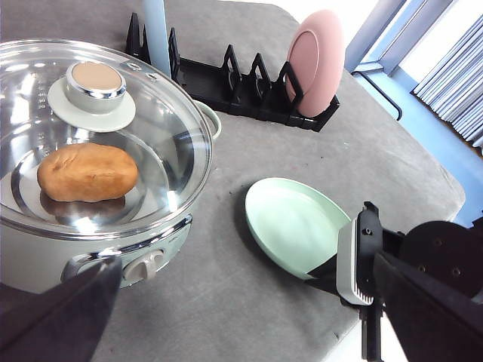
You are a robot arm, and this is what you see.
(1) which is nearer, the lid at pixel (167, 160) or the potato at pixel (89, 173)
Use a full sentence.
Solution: Comparing the lid at pixel (167, 160) with the potato at pixel (89, 173), the nearer to the camera is the potato.
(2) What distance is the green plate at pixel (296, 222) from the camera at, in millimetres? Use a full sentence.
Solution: The green plate at pixel (296, 222) appears at a camera distance of 561 millimetres.
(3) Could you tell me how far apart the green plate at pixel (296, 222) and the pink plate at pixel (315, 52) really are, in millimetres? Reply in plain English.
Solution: Straight-line distance, the green plate at pixel (296, 222) to the pink plate at pixel (315, 52): 314 millimetres.
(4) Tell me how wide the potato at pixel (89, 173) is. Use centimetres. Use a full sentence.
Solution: The real-world width of the potato at pixel (89, 173) is close to 6.1 centimetres.
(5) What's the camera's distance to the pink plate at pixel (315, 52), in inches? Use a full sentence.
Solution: From where the picture was taken, the pink plate at pixel (315, 52) is about 24.8 inches away.
